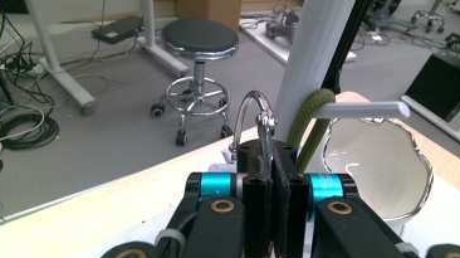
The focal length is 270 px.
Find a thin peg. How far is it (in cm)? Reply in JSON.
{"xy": [363, 110], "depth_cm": 11.9}
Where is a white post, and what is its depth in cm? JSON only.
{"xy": [313, 57], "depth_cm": 12.5}
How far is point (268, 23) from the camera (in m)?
2.256
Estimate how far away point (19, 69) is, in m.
1.433
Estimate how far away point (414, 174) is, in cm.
29.4
